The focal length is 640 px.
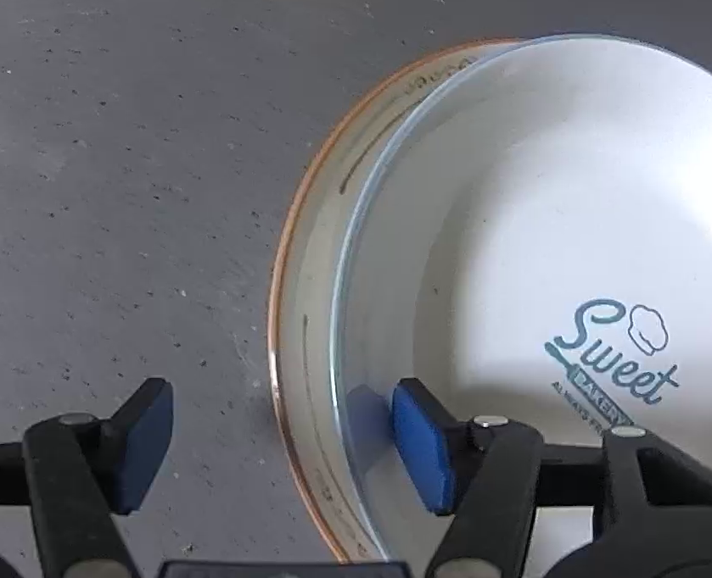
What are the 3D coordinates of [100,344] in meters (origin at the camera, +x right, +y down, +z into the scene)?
(-0.079, 0.018, 0.184)

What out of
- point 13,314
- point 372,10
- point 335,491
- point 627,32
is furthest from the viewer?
point 627,32

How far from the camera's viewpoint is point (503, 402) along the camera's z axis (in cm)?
19.4

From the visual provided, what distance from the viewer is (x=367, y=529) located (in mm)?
140

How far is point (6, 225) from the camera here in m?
0.183

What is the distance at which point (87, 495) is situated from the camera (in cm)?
7.3

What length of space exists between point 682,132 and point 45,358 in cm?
22.9

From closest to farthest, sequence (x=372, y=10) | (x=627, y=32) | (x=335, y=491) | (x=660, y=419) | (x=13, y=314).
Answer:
(x=335, y=491), (x=13, y=314), (x=660, y=419), (x=372, y=10), (x=627, y=32)

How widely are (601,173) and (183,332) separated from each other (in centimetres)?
15.2

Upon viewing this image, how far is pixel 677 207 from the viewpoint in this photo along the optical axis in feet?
0.695

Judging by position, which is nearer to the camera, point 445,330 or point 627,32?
point 445,330

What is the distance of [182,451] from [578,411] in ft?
0.422

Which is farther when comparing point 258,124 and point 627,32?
point 627,32

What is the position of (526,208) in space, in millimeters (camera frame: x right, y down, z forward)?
(58, -26, 205)

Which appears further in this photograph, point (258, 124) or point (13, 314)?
point (258, 124)

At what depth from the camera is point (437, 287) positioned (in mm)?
191

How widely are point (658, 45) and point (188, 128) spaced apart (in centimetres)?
23.5

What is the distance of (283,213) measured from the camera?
0.684 ft

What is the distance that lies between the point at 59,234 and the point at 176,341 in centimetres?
5.2

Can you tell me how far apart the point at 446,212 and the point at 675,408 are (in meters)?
0.112

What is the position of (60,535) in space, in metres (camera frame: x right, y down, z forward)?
(-0.034, 0.030, 0.065)

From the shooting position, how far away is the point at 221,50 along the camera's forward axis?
0.216m

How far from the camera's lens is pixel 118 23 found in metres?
0.208
